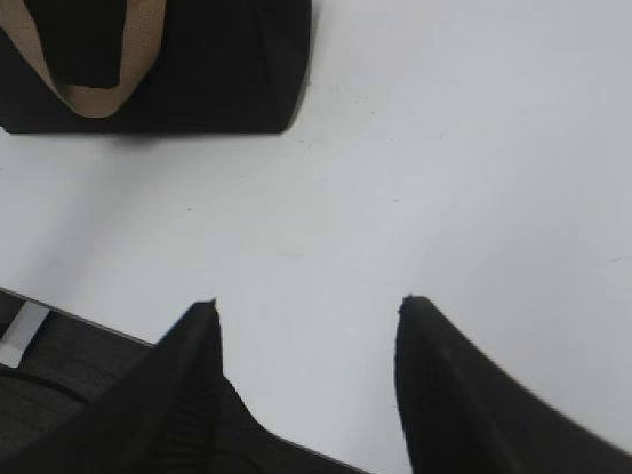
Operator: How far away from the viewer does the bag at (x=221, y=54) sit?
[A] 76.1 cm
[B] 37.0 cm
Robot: [B] 37.0 cm
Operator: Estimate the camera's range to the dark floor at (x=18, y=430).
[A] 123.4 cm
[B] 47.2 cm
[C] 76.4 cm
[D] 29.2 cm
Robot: [A] 123.4 cm
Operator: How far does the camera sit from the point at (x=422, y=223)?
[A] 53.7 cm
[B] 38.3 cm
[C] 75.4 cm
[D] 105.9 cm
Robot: [B] 38.3 cm
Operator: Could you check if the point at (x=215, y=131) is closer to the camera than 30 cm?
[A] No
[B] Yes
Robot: [A] No
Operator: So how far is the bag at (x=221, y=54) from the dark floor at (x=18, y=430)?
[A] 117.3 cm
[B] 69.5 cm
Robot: [A] 117.3 cm
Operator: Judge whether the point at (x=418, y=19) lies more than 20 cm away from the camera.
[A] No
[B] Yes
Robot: [B] Yes
